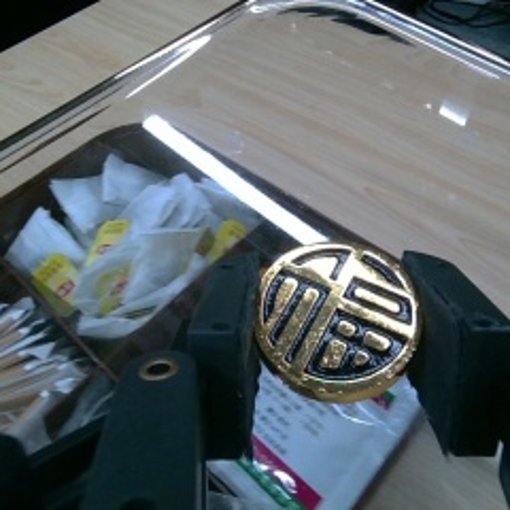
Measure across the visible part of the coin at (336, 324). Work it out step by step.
Physical size: about 3.3 cm
Opposite edges: (329, 401), (345, 244)
Apparent size = sqrt((345 - 329)^2 + (401 - 244)^2) = 158 px
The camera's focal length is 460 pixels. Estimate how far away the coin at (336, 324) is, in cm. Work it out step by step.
Depth = focal length * physical size / apparent size = 460 * 3.3 / 158 = 9.6 cm
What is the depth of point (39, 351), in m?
0.227
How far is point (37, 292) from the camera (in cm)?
26.1
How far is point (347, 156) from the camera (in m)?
0.360
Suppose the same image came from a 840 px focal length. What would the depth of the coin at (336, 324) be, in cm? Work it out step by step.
Depth = focal length * physical size / apparent size = 840 * 3.3 / 158 = 17.5 cm
